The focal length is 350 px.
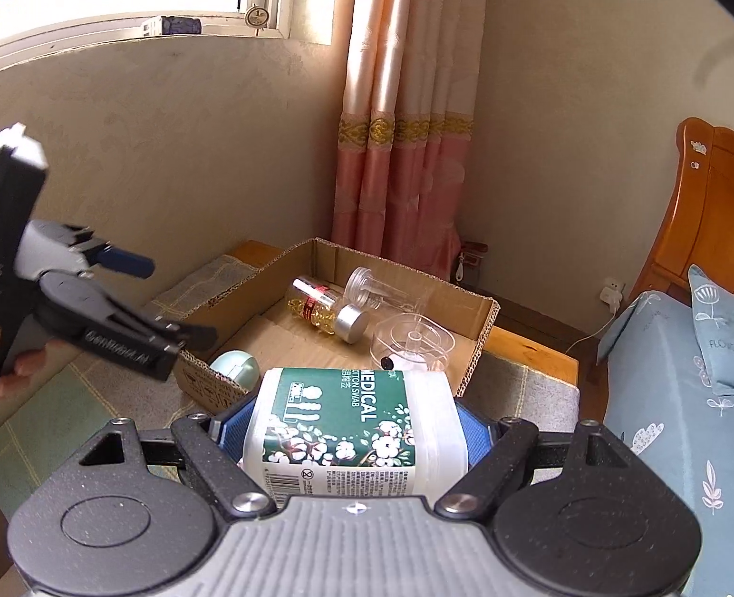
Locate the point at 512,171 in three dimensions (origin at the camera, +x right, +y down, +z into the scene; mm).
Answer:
(526, -464, 1147)

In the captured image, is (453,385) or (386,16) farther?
(386,16)

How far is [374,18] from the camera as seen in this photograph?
49.1 cm

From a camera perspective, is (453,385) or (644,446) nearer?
(453,385)

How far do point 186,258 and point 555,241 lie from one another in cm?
121.6

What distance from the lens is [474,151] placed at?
1177 millimetres

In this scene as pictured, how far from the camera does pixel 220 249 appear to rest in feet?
1.815

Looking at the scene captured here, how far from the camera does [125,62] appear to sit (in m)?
0.266

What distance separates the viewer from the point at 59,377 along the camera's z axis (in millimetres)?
309

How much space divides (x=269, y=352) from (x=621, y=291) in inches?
52.38

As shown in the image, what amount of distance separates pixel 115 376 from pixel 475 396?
40.9cm

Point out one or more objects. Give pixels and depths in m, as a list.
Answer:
- cotton swab tub [349, 429]: 0.102 m

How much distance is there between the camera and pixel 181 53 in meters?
0.328

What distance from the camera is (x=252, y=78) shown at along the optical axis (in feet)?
1.503

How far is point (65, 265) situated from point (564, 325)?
1552mm

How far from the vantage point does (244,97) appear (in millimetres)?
464

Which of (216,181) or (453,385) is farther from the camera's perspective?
(216,181)

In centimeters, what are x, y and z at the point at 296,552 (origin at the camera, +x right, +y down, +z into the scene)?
(-1.0, 3.8, 4.2)
